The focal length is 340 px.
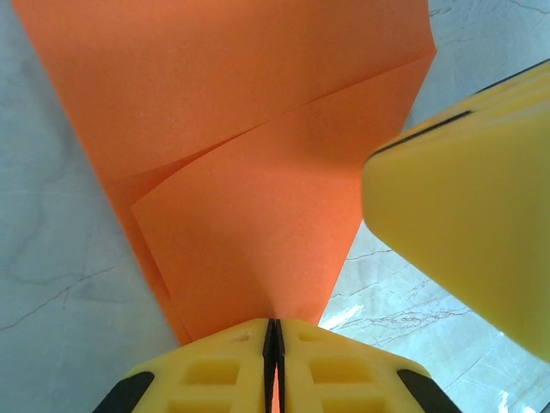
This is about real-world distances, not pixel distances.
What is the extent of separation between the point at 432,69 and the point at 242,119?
2.58 inches

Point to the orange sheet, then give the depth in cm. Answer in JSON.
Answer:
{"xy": [258, 172], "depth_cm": 8.1}

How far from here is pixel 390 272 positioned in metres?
0.113

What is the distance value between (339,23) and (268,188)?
4.4cm

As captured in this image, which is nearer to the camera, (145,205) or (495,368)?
(145,205)

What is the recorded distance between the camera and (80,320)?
69 millimetres

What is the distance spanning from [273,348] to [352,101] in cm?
6.6

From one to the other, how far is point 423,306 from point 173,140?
0.110 m

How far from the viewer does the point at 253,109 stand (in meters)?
0.077

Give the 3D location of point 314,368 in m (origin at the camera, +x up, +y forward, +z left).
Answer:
(-0.033, 0.068, -0.009)

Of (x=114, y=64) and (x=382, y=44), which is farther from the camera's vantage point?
(x=382, y=44)

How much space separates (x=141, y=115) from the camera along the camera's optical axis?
6.6 cm

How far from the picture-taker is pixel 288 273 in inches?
3.62

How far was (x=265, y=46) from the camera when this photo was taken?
7.5 cm

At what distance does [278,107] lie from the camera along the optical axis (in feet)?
0.261

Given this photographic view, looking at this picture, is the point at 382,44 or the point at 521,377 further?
the point at 521,377

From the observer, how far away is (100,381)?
0.074m

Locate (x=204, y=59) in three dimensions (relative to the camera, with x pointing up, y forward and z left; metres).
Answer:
(0.030, 0.069, 0.014)
